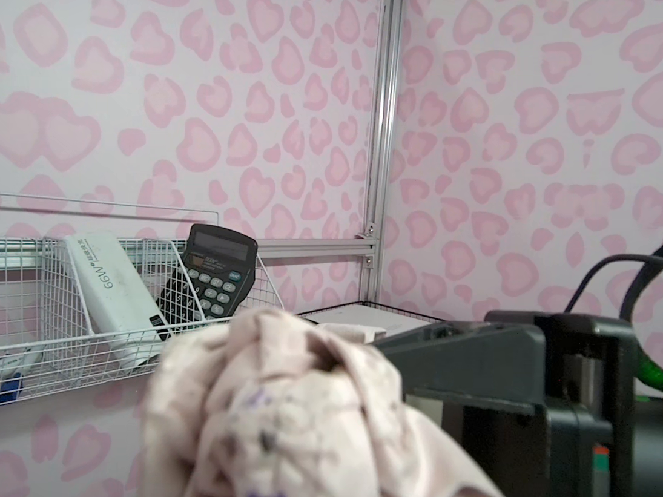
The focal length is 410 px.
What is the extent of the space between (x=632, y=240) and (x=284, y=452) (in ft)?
2.333

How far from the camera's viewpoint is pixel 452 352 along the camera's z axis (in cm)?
10.4

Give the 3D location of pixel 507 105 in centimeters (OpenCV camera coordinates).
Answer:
(30.9, -23.7, 72.2)

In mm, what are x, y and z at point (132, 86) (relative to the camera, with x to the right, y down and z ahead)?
(-251, -190, 505)

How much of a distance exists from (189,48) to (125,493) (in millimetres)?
574

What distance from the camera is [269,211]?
692mm

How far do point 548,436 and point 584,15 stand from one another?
2.466 feet

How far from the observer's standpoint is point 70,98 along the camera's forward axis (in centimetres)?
45.7

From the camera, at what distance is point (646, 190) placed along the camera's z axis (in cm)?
59.8

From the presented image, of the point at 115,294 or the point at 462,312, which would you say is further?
the point at 462,312

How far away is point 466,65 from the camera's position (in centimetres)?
76.8

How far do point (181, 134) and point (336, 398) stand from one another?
0.561 metres

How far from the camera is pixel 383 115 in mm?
864

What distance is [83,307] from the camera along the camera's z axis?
35.2 centimetres

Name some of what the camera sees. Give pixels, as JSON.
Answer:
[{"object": "pale pink umbrella", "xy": [280, 434]}]

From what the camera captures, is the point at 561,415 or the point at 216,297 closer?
the point at 561,415

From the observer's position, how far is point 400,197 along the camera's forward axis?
0.861 m

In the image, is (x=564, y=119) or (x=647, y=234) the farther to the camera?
(x=564, y=119)
